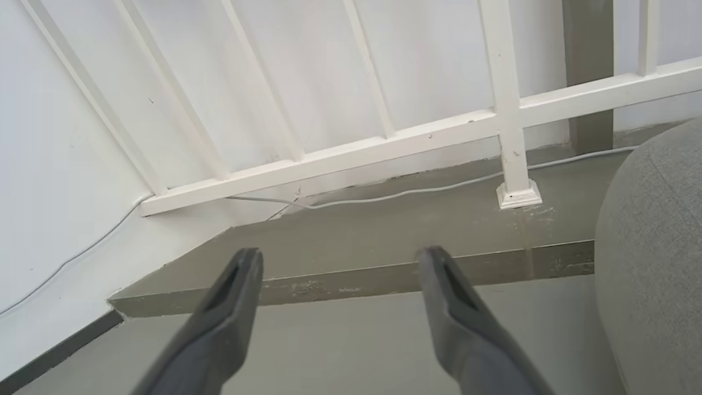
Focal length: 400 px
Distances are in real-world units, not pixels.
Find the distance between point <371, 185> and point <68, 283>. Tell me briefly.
They're about 78.1 cm apart.

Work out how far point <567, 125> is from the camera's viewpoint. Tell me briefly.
Looks like 86.3 cm.

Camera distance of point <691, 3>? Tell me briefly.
Roughly 71.0 cm from the viewpoint.

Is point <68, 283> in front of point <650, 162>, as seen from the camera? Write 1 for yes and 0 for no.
0

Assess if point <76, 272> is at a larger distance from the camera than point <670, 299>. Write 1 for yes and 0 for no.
1

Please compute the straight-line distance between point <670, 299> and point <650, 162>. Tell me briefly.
Straight line: 13.2 cm.

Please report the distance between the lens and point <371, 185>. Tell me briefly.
The depth is 101.8 cm.

